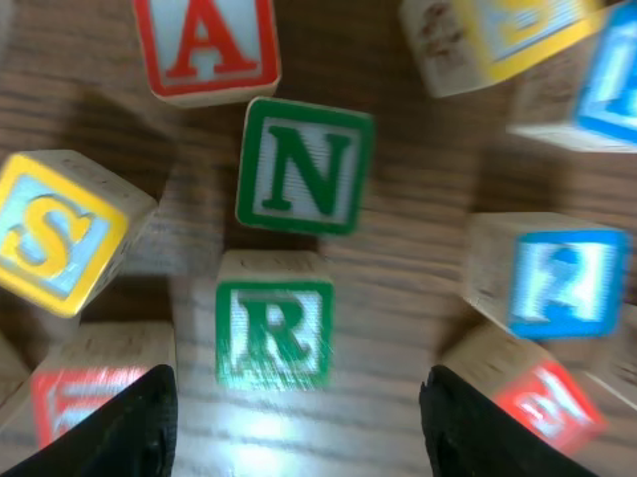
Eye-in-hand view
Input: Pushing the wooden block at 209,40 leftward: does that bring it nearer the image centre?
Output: No.
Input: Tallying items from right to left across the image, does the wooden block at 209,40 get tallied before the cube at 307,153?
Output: No.
